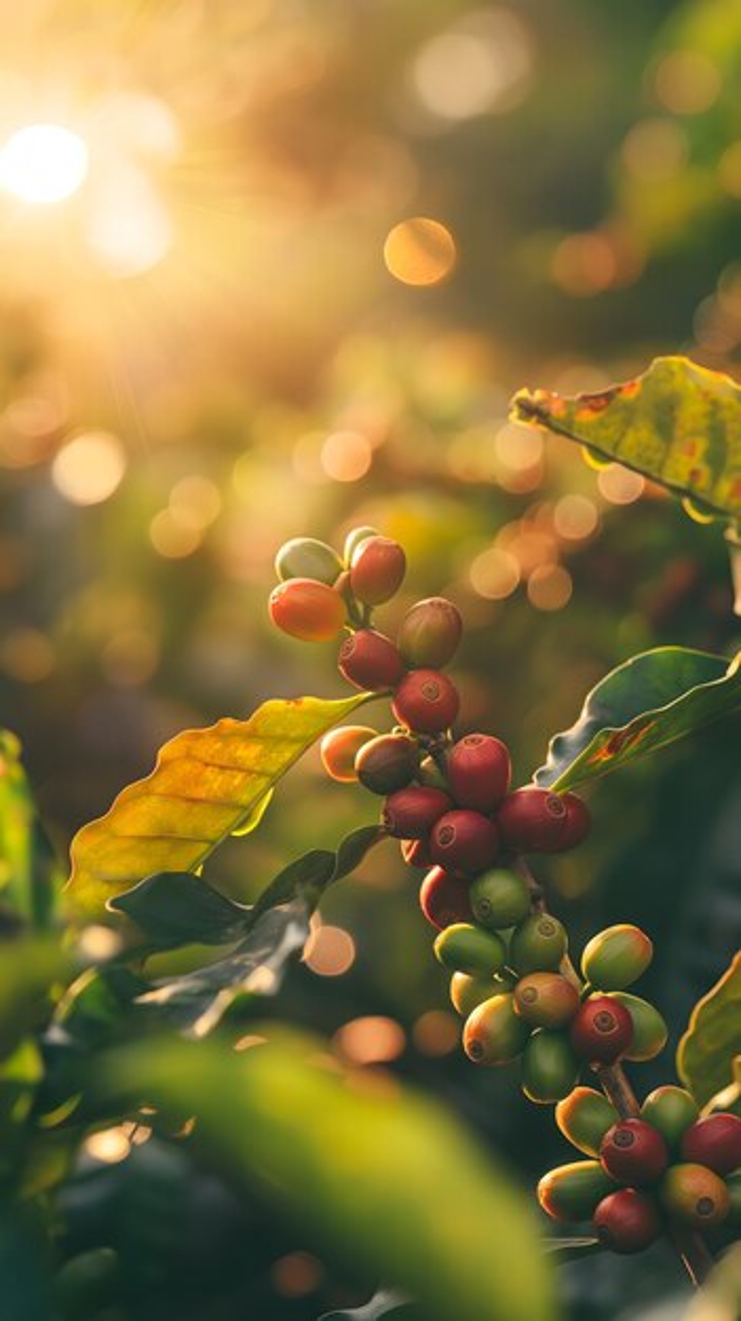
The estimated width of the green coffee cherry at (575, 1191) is 1 cm.
